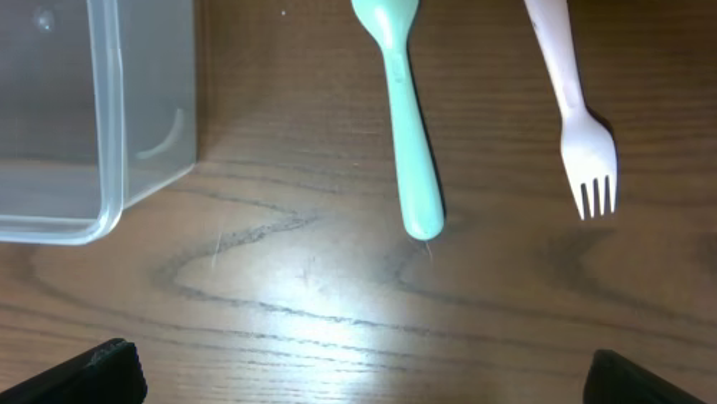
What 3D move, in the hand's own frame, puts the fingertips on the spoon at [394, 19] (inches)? Go 0.7 in to the right, 2.5 in up and 7.0 in forward.
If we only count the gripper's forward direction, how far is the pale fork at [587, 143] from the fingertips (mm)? About 155 mm.
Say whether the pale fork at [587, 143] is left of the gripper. no
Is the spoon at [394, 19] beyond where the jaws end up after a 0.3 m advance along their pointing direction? no
